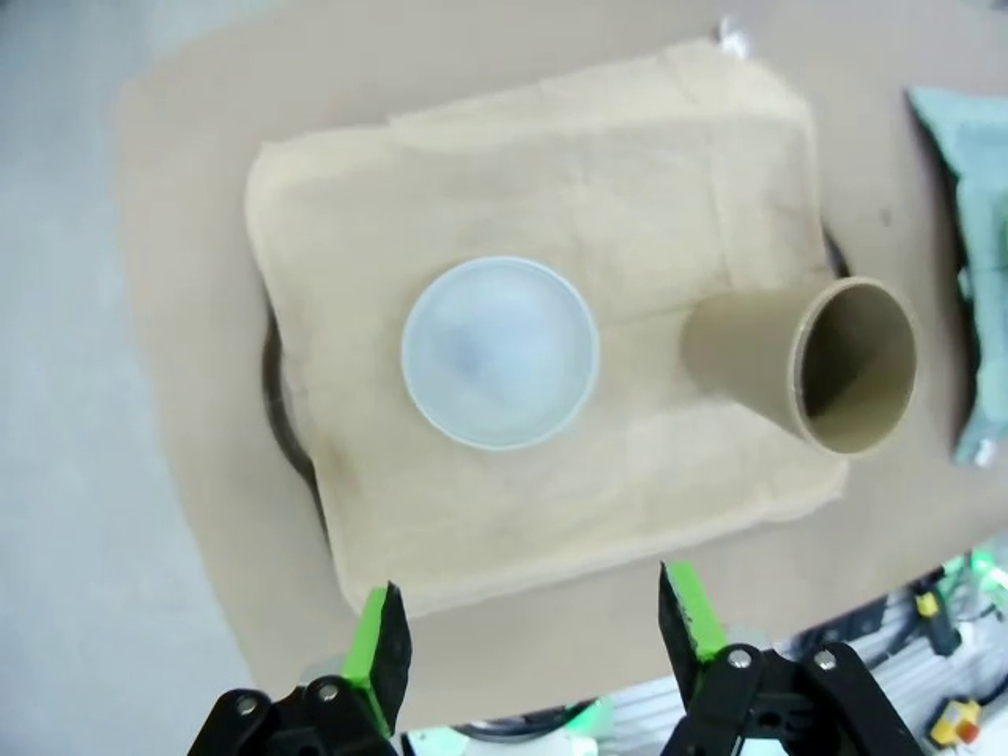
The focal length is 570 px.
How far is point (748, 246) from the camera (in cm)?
40.7
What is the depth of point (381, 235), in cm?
36.6
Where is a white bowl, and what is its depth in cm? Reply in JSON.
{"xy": [500, 353], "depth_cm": 37.3}
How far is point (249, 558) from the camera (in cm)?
38.9
